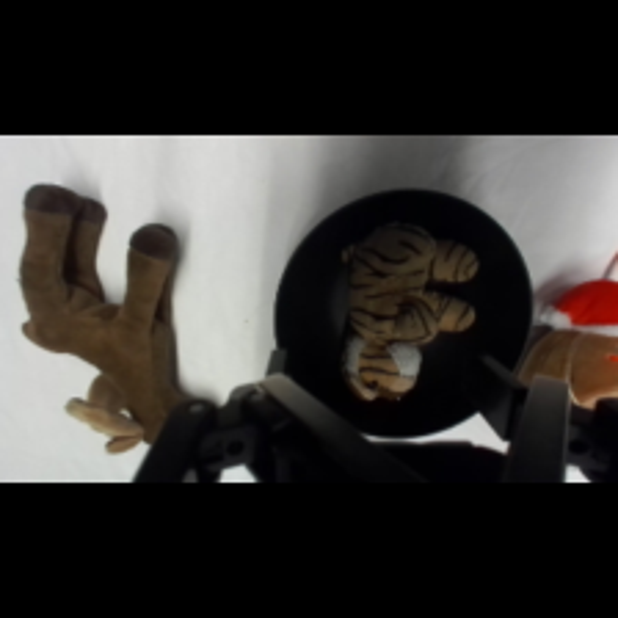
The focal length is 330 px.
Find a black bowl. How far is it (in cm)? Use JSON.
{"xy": [307, 282], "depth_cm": 24.7}
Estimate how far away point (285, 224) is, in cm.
27.1
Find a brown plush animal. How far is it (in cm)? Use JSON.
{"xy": [103, 310], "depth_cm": 25.3}
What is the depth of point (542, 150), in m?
0.253
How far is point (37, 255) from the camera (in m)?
0.237
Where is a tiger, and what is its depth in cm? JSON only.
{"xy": [398, 321], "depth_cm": 21.9}
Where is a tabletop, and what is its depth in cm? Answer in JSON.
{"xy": [222, 180], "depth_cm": 26.4}
